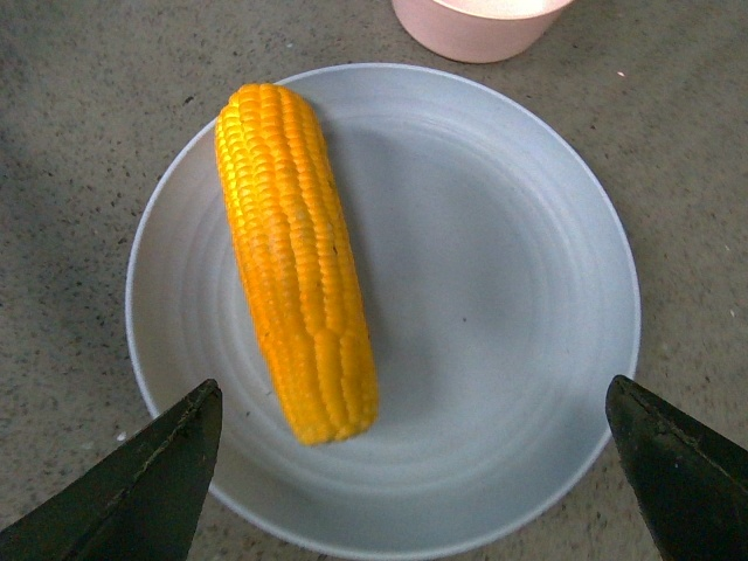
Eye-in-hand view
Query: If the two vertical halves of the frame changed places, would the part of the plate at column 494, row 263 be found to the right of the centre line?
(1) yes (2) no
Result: 2
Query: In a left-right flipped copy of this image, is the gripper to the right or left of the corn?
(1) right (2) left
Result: 2
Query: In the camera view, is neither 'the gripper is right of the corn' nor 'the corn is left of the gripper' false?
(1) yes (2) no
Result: 1
